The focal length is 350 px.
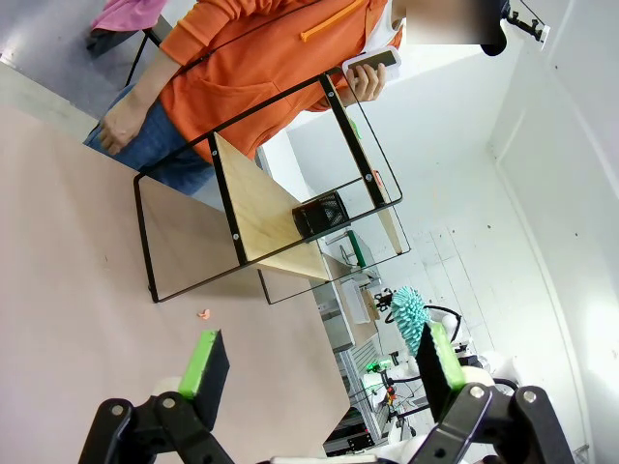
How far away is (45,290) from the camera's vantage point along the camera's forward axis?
28.4 cm

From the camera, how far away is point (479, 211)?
3.326m

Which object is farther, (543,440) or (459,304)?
(459,304)

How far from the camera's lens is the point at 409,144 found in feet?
9.233

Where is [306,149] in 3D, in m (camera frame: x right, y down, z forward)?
(-0.028, -0.627, 2.440)

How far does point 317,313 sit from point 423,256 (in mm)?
2522

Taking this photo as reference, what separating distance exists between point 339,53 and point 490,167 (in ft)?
10.896

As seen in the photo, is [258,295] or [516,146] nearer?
[258,295]

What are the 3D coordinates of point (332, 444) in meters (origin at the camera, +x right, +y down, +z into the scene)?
(0.132, 1.232, 1.827)

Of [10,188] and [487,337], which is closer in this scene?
[10,188]

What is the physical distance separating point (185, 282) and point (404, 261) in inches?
123.95

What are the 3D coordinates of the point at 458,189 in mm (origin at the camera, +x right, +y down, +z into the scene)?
(1552, -493, 3399)

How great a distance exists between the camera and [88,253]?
362 millimetres

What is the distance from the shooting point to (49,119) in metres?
1.030

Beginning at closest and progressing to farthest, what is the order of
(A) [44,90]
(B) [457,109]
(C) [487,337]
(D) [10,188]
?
(D) [10,188], (A) [44,90], (B) [457,109], (C) [487,337]

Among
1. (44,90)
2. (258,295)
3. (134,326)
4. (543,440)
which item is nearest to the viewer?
(543,440)

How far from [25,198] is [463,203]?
143.28 inches

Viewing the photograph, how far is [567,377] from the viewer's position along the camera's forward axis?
2832 mm

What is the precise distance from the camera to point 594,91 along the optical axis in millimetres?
1342

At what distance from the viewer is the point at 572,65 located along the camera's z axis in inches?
55.75

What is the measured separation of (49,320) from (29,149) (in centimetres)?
20.1

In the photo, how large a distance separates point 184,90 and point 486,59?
217.7cm

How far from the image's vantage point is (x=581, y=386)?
2747 mm
